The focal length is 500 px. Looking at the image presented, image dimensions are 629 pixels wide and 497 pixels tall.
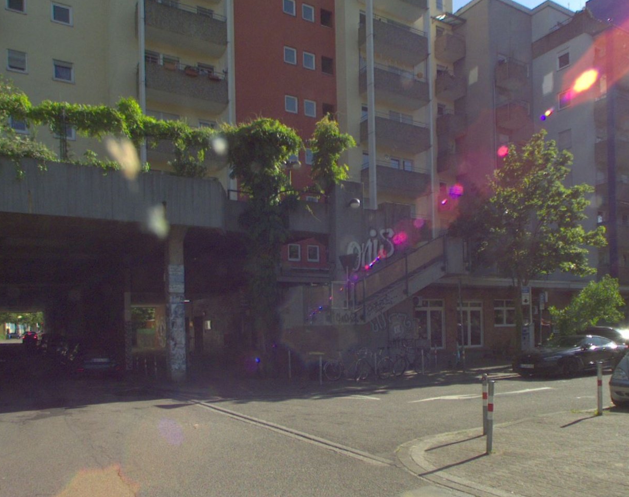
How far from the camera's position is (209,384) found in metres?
15.5

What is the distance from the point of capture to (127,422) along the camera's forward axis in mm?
9311

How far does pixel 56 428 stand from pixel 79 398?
16.6 feet

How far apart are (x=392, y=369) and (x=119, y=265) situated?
13.8 metres

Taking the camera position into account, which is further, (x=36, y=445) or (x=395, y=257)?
(x=395, y=257)

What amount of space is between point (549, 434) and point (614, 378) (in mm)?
3602

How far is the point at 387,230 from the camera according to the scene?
19174 mm

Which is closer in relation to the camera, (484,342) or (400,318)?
(400,318)

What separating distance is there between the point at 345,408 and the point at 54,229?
1097 centimetres

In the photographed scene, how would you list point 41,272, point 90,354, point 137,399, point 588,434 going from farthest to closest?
point 41,272
point 90,354
point 137,399
point 588,434

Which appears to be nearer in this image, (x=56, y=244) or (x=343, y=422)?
(x=343, y=422)

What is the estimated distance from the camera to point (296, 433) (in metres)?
7.80

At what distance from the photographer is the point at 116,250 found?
67.3 feet

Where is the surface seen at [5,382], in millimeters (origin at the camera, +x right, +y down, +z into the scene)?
(-11868, 5057, 18355)

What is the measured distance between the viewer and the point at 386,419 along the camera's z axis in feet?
29.0

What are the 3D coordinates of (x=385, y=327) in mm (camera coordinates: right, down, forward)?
(2616, 2926, 18603)

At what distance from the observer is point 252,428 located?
327 inches

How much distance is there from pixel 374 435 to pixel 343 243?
10946 millimetres

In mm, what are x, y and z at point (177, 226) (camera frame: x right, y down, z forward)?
(-4232, -619, 15536)

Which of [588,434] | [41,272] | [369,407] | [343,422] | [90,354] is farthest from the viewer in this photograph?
[41,272]

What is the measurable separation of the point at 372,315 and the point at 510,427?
28.4 ft

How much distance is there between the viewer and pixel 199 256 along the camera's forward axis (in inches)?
923

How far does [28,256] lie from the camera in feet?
71.6
